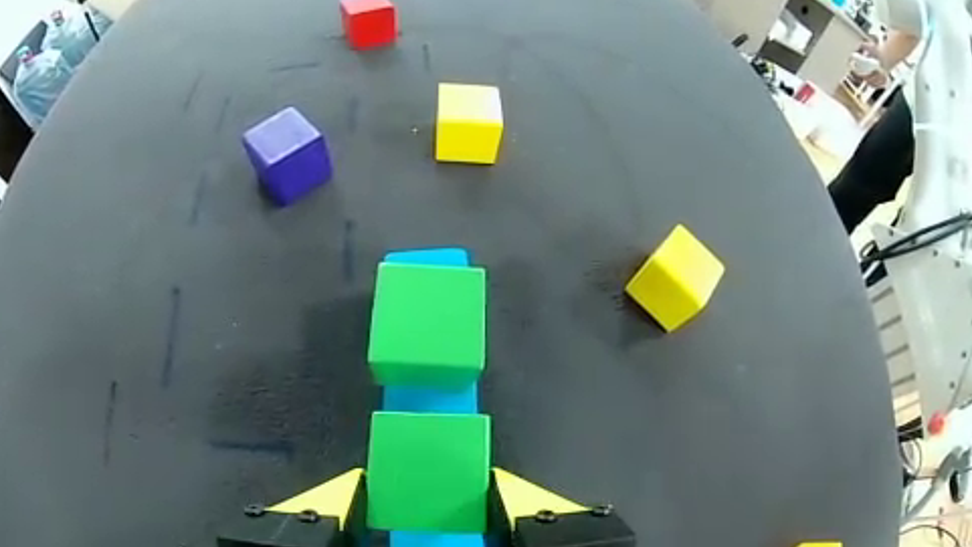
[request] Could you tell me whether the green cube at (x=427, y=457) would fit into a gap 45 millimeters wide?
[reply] Yes.
